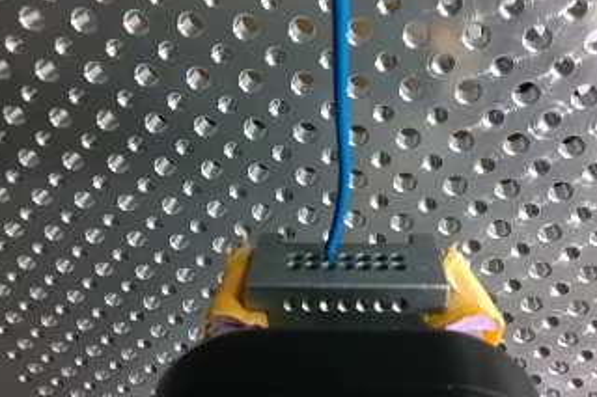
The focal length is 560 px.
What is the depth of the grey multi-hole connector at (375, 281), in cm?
11.3
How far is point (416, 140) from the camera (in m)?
0.218
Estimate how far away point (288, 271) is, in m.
0.117
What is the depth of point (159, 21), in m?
0.202
